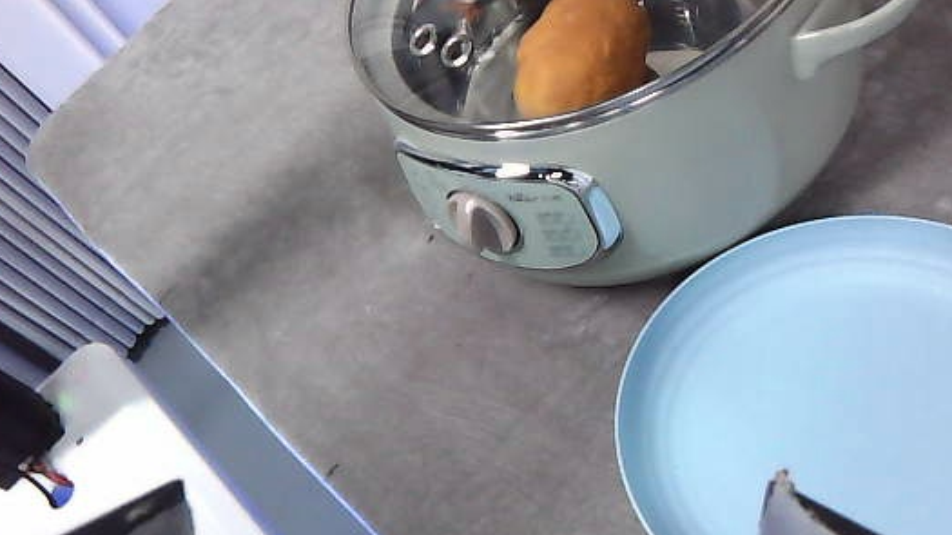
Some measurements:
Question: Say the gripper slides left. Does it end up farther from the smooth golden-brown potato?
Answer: yes

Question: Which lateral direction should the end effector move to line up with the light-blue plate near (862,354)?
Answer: right

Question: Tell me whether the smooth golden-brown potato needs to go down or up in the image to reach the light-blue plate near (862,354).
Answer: down

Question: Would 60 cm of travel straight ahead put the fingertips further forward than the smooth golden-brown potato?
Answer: yes

